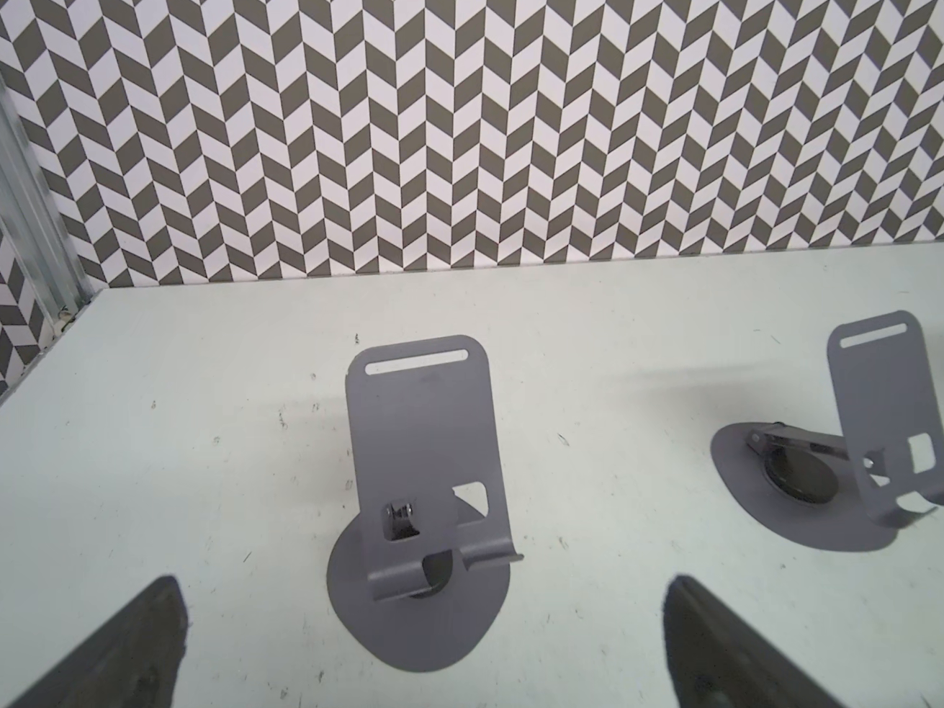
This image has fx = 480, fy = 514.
Laterally, the grey stand at (819, 486) lies away from the gripper tips by 8.7 inches to the right.
The fingertips would draw level with the grey stand at (819, 486) after a forward move of 5.1 inches.
